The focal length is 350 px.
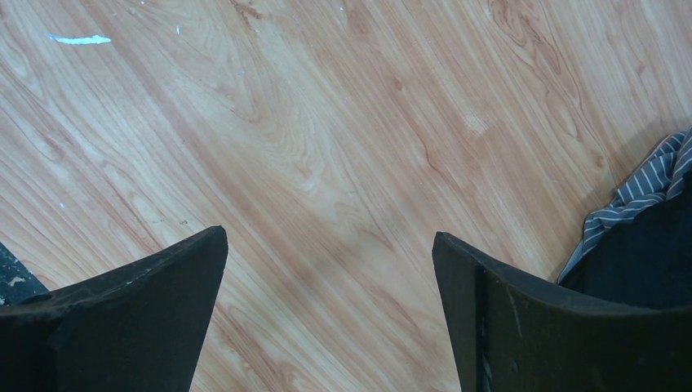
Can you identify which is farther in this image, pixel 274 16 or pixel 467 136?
pixel 467 136

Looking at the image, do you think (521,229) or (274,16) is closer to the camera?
(274,16)

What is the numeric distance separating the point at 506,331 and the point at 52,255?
0.254 m

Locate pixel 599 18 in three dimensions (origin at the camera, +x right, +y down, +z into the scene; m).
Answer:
(0.204, -0.139, 0.275)

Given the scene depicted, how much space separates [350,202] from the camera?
9.72 inches

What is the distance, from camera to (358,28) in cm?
24.0

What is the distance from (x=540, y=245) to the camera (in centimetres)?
27.9

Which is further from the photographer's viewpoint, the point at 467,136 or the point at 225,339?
the point at 467,136

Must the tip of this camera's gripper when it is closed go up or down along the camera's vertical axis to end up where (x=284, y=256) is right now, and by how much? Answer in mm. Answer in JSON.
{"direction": "down", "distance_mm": 25}

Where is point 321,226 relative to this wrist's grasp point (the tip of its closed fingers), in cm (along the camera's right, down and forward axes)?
(-0.8, 0.5, 9.5)

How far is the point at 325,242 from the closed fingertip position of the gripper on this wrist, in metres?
0.098

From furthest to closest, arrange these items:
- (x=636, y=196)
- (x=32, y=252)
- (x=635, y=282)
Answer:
(x=636, y=196) > (x=635, y=282) > (x=32, y=252)

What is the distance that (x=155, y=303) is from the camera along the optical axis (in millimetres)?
93

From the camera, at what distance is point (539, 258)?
0.918 ft

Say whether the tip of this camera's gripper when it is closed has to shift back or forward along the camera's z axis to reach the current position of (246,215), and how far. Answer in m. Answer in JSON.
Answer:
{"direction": "forward", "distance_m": 0.085}

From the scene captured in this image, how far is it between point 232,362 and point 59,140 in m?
0.179

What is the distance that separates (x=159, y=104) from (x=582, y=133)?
31.4 cm

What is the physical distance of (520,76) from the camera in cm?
26.6

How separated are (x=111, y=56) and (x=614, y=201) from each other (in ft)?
1.255

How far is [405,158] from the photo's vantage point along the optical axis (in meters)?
0.253

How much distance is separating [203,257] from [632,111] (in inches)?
13.55

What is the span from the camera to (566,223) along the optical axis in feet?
0.926

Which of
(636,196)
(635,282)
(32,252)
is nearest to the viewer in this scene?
(32,252)

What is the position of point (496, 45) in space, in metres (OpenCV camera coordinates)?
(0.115, -0.111, 0.260)

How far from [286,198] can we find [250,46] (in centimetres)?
10.3

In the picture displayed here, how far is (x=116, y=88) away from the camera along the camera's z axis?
214 mm

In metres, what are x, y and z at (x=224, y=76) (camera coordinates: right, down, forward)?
(-0.076, -0.076, 0.226)
